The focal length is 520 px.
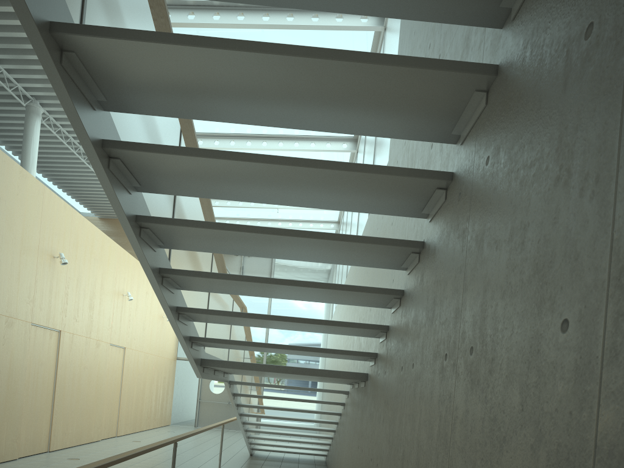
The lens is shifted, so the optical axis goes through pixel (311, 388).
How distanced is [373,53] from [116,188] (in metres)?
1.32

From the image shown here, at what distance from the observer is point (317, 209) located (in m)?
13.2

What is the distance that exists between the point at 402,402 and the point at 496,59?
65.8 inches

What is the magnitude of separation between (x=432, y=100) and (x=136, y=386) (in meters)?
11.9

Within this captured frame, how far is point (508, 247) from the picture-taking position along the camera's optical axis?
151 centimetres

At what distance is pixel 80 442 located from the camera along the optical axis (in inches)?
386

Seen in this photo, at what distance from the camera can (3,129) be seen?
8645 millimetres

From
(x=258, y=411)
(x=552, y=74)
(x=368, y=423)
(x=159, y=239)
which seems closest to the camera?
(x=552, y=74)

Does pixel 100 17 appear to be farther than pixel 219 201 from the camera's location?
No

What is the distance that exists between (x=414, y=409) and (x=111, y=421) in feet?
33.1

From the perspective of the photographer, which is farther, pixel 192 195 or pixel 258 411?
pixel 258 411

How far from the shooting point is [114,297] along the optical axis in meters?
10.8

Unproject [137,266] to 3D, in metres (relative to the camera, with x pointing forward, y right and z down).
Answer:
(12.05, -4.06, -2.85)

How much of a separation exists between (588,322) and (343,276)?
32.2 feet

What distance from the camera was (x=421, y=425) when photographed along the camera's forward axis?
241cm

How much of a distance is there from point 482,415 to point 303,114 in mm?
1412

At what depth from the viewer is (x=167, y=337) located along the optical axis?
1511cm

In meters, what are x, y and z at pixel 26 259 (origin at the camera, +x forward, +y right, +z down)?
(7.42, -4.09, -1.85)

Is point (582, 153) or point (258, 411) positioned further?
point (258, 411)

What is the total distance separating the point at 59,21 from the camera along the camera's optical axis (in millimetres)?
1789

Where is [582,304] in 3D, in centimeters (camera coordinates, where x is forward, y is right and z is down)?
(107, 56, -17)

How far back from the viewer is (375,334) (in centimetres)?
392

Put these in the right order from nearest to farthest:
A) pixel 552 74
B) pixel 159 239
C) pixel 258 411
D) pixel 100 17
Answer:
pixel 552 74 < pixel 100 17 < pixel 159 239 < pixel 258 411
